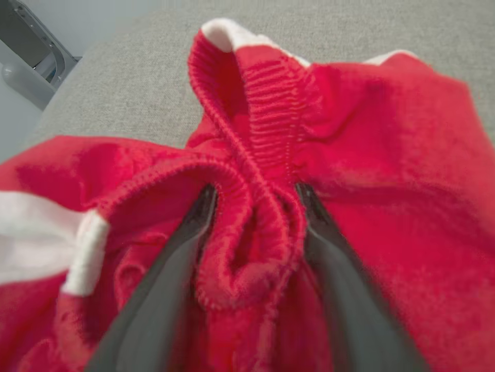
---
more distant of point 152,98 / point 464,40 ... point 152,98
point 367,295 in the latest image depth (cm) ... 6.4
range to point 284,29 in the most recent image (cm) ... 15.3
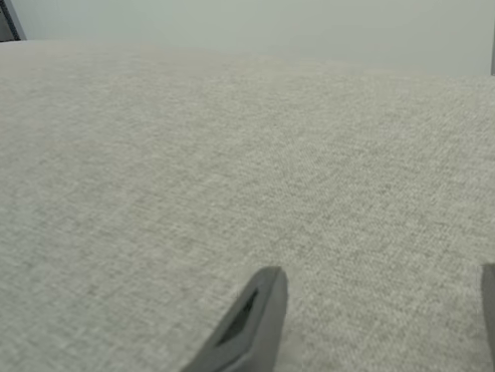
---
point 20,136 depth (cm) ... 24.1
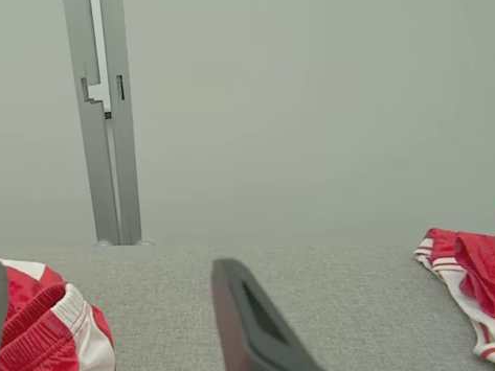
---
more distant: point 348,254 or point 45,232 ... point 45,232
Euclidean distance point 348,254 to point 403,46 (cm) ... 36.8
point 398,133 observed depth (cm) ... 80.0
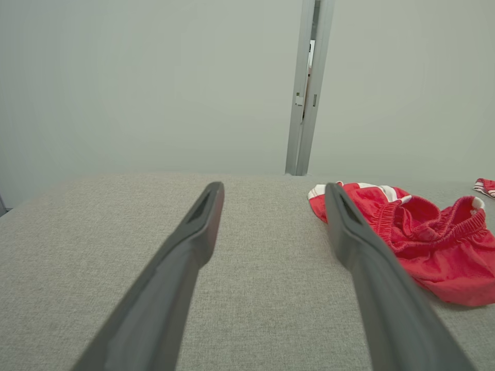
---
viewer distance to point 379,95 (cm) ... 72.8
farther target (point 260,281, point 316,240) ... point 316,240
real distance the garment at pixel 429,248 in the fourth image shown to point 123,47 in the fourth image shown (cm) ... 81.2
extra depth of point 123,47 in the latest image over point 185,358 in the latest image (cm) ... 46.9
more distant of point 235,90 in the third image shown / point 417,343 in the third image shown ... point 235,90 in the third image shown
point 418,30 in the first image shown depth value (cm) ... 12.5
